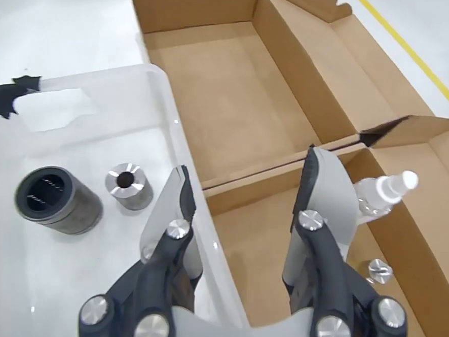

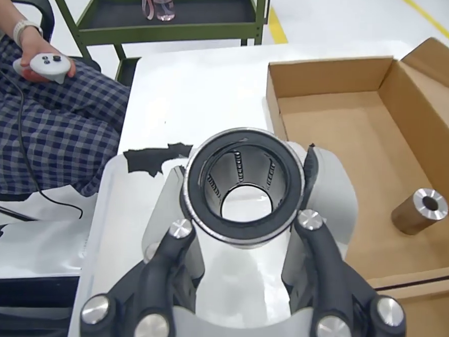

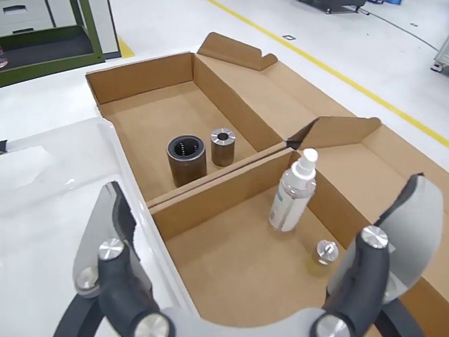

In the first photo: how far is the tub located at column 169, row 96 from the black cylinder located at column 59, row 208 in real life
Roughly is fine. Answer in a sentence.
A straight line from the black cylinder located at column 59, row 208 to the tub located at column 169, row 96 would be 6 inches long.
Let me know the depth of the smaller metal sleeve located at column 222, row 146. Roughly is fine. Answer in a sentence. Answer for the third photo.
Looking through the camera, the smaller metal sleeve located at column 222, row 146 is about 15 inches away.
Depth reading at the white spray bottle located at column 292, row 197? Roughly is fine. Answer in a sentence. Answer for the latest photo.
The distance from the camera to the white spray bottle located at column 292, row 197 is 11 inches.
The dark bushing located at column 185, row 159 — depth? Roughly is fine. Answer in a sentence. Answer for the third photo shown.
The dark bushing located at column 185, row 159 appears at a camera distance of 12 inches.
